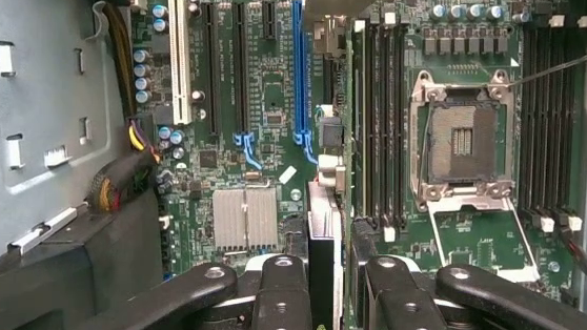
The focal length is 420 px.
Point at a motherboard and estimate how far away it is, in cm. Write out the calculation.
Pixel: (391, 108)
Edge pixels: (158, 141), (580, 103)
Size in the image = sqrt((580 - 158)^2 + (141 - 103)^2) = 424 px
True size ≈ 30.5 cm
Depth = focal length * true size / size in the image = 420 * 30.5 / 424 = 30.2 cm
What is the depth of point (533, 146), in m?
0.300
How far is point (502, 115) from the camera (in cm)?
29.9
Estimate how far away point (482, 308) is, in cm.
9.5
